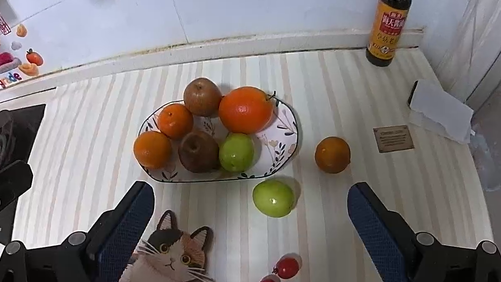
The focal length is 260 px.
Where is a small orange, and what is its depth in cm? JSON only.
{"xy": [333, 154], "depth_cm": 35.0}
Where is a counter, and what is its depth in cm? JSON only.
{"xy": [335, 88], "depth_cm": 47.2}
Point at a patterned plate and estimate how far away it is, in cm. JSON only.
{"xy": [287, 136], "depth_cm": 41.0}
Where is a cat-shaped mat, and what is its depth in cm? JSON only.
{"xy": [164, 264], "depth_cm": 32.8}
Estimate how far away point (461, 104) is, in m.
0.392
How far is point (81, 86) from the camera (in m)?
0.561
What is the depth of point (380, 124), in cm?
42.0
